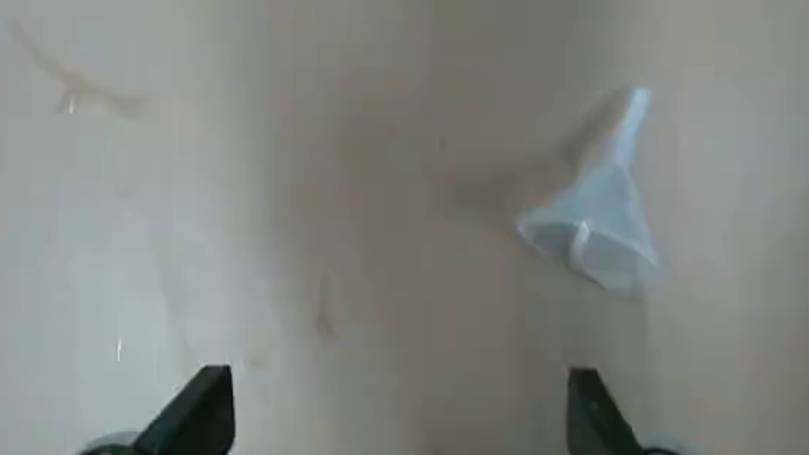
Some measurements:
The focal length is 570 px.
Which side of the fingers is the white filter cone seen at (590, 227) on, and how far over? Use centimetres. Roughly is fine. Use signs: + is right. 12
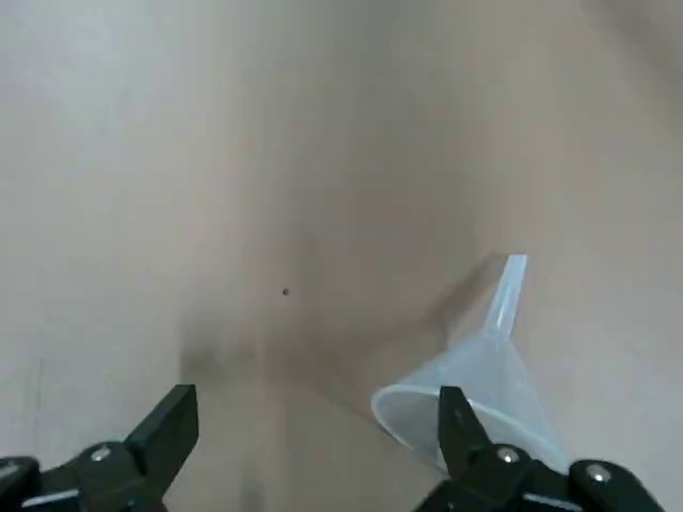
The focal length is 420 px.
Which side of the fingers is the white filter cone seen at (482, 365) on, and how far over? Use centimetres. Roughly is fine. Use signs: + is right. 8
